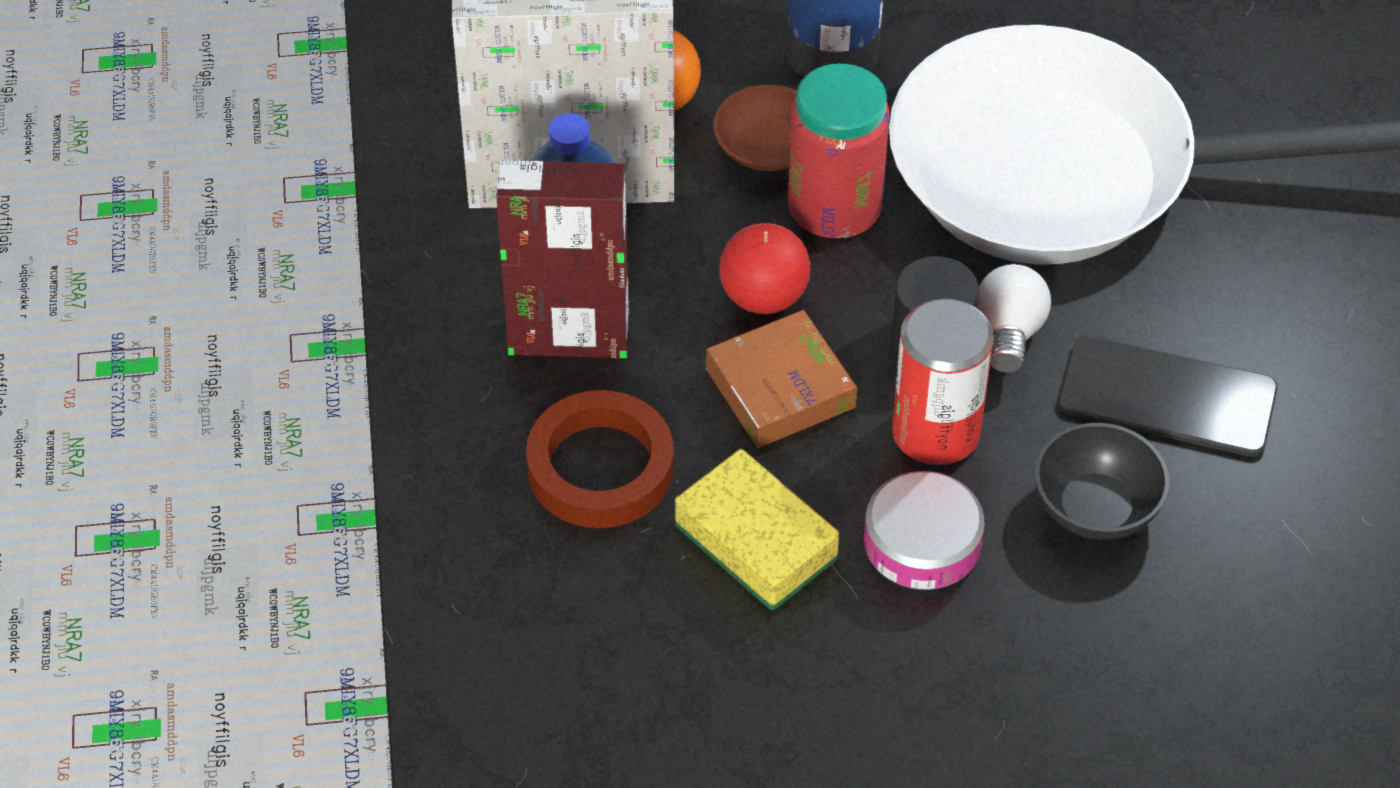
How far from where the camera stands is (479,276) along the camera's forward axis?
227.8cm

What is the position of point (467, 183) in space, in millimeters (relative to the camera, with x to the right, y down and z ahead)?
(-182, -165, 2295)

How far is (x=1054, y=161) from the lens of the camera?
234.7 cm

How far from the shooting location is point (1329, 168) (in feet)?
7.705

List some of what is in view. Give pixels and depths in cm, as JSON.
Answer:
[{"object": "box", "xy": [566, 74], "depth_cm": 220.3}]

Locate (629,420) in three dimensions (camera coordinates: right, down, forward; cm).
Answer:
(-5.2, 2.0, 217.2)

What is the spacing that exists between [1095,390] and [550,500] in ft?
1.378

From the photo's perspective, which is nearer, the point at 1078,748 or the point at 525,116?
the point at 1078,748

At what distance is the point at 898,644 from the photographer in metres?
2.074

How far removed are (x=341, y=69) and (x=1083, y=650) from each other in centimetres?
173.1

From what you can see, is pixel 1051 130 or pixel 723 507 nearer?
pixel 723 507

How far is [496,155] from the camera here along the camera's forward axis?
2.271 meters

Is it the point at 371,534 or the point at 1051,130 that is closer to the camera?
the point at 1051,130

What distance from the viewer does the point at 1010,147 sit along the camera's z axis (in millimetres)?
2356

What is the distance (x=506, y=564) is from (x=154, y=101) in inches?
61.53

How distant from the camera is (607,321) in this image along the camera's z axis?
219.3cm

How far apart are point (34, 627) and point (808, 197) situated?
1.179 metres

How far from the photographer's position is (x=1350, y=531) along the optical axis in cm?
213.5
